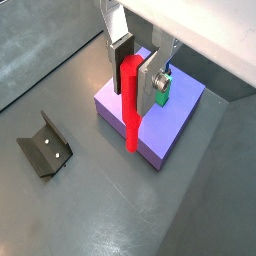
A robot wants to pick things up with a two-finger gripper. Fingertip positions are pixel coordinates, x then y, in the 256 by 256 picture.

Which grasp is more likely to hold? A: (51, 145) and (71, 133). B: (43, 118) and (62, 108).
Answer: A

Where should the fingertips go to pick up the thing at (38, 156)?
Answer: [[53, 140], [66, 133]]

